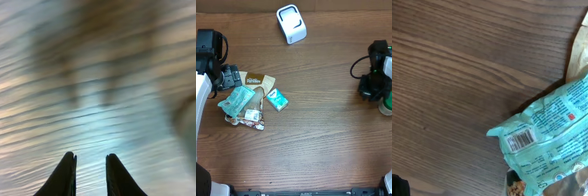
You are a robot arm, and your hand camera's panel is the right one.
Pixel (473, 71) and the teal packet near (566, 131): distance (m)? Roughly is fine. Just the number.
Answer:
0.12
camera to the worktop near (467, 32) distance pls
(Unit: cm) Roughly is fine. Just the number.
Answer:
26
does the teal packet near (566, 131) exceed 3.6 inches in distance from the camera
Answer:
Yes
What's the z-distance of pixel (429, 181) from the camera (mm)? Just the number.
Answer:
297
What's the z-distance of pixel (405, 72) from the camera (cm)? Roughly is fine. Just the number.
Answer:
29
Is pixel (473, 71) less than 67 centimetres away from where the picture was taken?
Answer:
Yes
